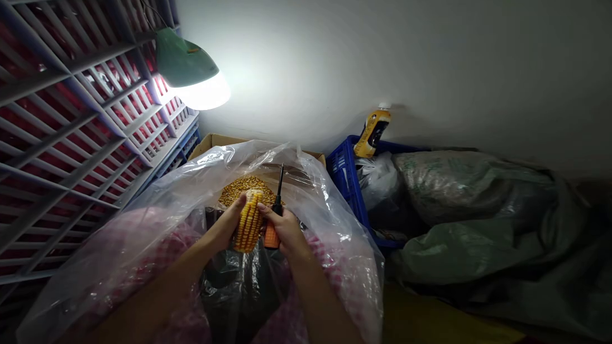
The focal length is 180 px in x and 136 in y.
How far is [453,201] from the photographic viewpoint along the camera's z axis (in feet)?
1.670

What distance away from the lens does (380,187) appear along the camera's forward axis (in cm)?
57.0

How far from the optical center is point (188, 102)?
0.309 m

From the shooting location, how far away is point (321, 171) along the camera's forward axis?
0.436 metres

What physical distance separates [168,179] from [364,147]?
544 millimetres

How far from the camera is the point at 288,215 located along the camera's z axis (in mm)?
326

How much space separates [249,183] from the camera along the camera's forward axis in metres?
0.709

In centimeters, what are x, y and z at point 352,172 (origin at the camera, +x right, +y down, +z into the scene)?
(13.4, -0.1, 55.0)

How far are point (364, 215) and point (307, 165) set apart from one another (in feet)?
0.696

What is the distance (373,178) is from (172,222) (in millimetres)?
531

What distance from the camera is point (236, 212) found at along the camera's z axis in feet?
0.880

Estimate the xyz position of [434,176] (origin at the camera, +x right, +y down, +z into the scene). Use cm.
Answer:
(34.6, 1.3, 55.3)

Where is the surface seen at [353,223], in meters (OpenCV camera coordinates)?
(0.081, 0.122, 0.342)

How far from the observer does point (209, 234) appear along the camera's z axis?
256 millimetres

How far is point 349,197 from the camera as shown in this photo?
0.539m
